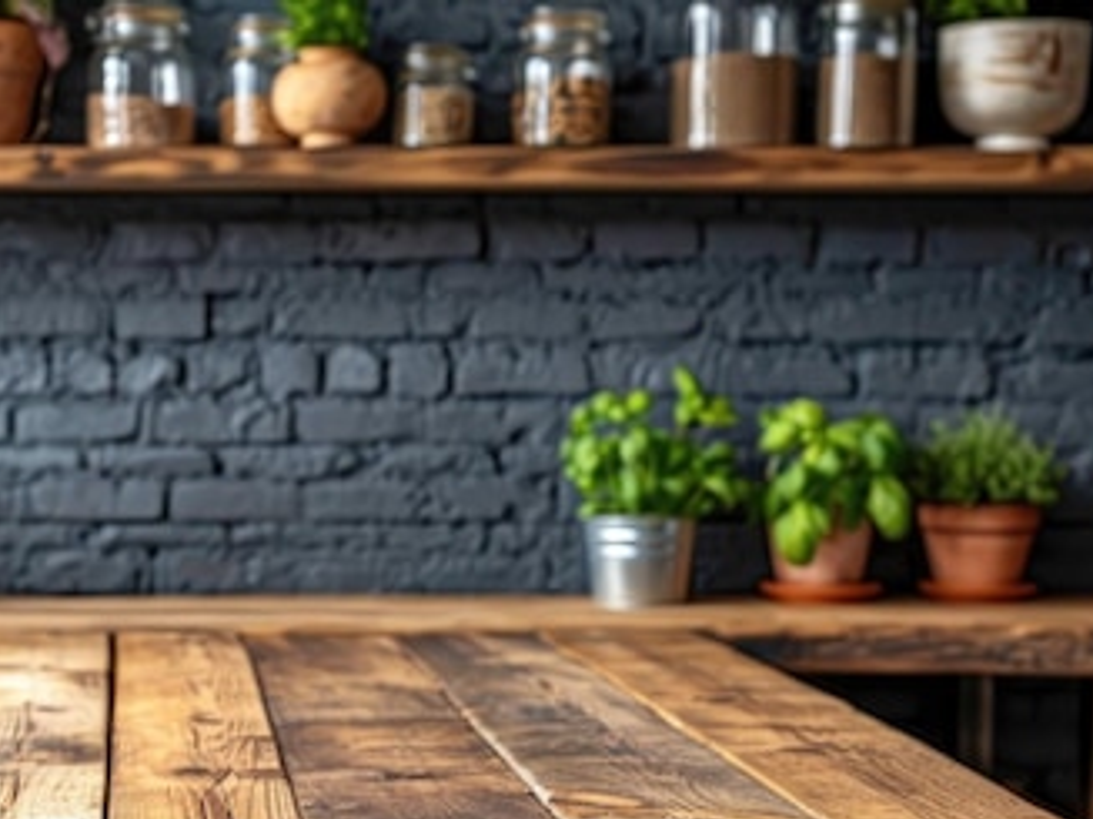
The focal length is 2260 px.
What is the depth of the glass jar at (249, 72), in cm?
348.4
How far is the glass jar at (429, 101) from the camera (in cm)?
345.5
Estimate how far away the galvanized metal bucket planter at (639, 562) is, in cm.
337.5
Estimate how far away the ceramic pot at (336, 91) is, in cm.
342.2
